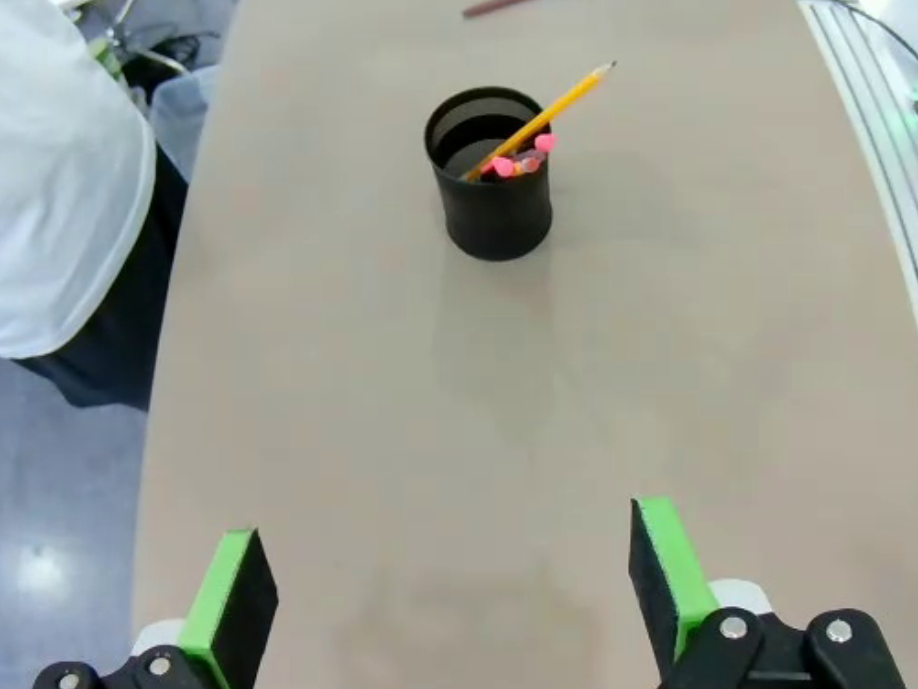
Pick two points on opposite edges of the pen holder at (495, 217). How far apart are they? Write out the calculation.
Actual size ≈ 12.6 cm
Opposite edges: (475, 88), (506, 259)
Size in pixels = √((506 − 475)² + (259 − 88)²) = 174 px
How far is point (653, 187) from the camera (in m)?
0.495
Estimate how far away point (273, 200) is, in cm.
54.9
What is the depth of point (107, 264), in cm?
59.8
